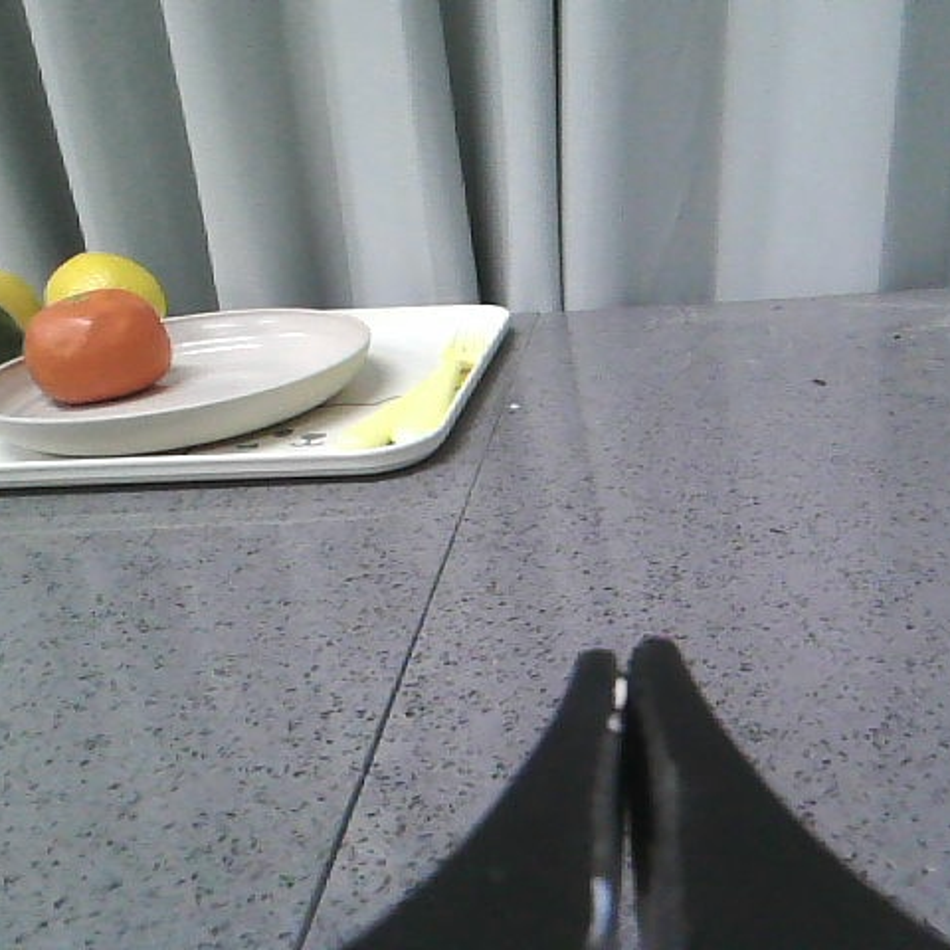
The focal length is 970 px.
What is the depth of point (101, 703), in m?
0.29
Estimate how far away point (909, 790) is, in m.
0.24
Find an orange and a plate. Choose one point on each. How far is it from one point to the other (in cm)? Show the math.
Orange: pixel (97, 345), depth ~ 51.7 cm
Plate: pixel (246, 367), depth ~ 59.2 cm
Offset across the image ~ 4.9 cm
Depth offset = 59.2 - 51.7 = 7.5 cm
Total distance = sqrt(offset across the image**2 + depth offset**2) = sqrt(4.9**2 + 7.5**2) = 9.0 cm
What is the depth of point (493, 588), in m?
0.34
